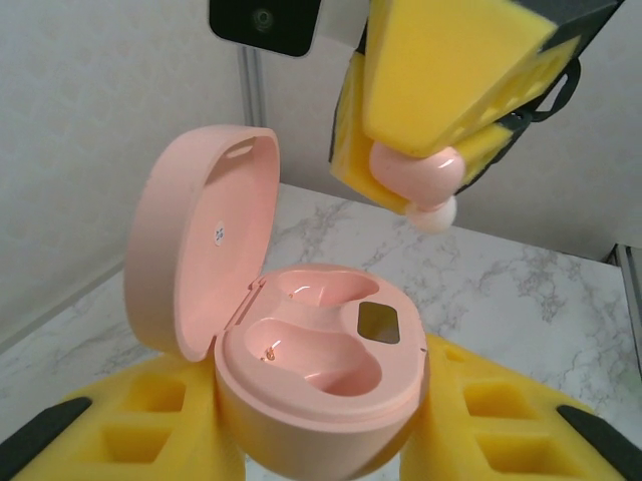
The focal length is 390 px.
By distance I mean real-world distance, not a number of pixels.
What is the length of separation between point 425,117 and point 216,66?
0.751m

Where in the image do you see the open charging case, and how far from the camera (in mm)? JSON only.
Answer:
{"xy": [311, 402], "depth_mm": 57}

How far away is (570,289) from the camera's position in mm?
575

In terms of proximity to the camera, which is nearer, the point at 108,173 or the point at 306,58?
the point at 108,173

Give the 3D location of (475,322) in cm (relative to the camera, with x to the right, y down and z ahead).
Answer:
(21.1, 11.1, 52.4)

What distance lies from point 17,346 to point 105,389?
1.851ft

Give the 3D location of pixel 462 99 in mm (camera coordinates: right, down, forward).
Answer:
(29, -28, 77)

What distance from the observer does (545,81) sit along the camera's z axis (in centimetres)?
10.2

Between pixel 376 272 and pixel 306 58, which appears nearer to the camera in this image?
pixel 376 272

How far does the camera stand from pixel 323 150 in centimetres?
84.3

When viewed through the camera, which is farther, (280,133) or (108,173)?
(280,133)

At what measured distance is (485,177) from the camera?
70.9 centimetres

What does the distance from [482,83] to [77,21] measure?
0.588 m

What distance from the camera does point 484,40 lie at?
0.076 metres

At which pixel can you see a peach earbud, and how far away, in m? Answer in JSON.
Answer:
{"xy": [415, 175], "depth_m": 0.082}

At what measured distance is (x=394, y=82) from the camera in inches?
3.10

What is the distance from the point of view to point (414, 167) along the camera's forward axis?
8.2 centimetres

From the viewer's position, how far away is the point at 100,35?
20.51 inches

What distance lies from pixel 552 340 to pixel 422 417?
1.732 feet
